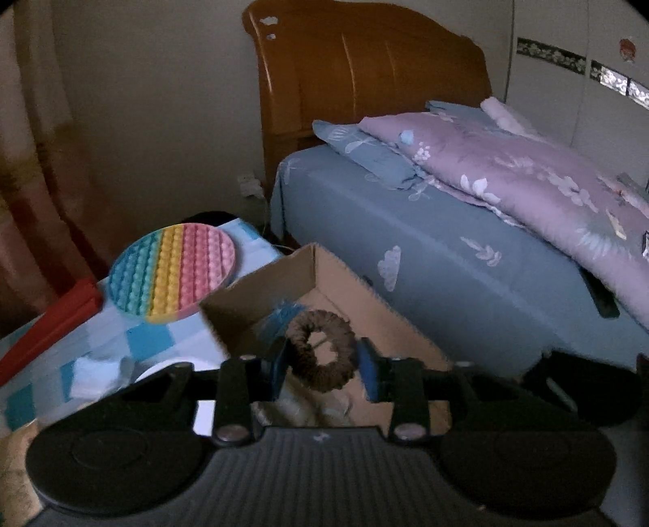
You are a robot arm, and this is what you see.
Judging by depth only, is the spot at pixel (214, 56) nearer to the viewer than the open cardboard box @ (345, 280)? (Y/N)
Answer: N
How far back from the lens is the rainbow pop-mat @ (172, 272)?
Answer: About 36.3 centimetres
Can you tell me which is farther away, the spot at pixel (248, 214) or the spot at pixel (394, 435)?
Answer: The spot at pixel (248, 214)
What is the depth value of the spot at pixel (250, 192)?
Answer: About 116.6 centimetres
Is the spot at pixel (109, 282) further back in the scene than the spot at pixel (340, 97)? (Y/N)
Answer: N
depth from camera for the spot at pixel (486, 242)
Answer: About 61.9 centimetres
